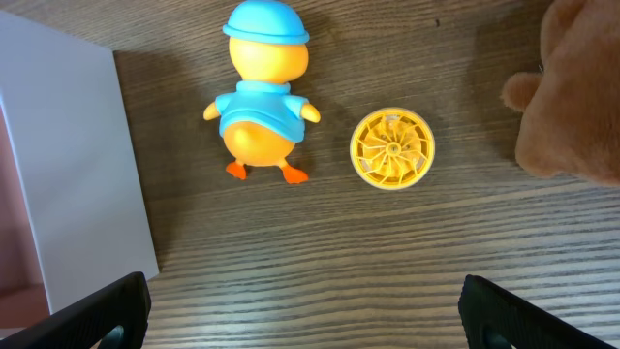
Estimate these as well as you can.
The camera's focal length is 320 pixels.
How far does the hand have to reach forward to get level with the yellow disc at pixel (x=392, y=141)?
The approach depth from the fingertips to the yellow disc at pixel (x=392, y=141) is about 11.3 cm.

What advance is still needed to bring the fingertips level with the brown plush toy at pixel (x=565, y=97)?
Moving straight along its axis, the tool tip reaches the level of the brown plush toy at pixel (x=565, y=97) after 8.3 cm.

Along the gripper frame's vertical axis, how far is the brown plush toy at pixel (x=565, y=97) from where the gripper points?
The TCP, moving up or down in the gripper's frame to center on the brown plush toy at pixel (x=565, y=97), needs to go 4.2 cm up.

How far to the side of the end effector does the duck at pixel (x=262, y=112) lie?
The lateral shift required before the jaws line up with the duck at pixel (x=262, y=112) is 2.8 cm left.

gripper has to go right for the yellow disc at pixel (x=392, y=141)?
yes

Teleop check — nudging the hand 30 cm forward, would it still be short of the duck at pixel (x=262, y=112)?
no

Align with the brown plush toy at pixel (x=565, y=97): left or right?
From the hand's current position, the brown plush toy at pixel (x=565, y=97) is to the right.

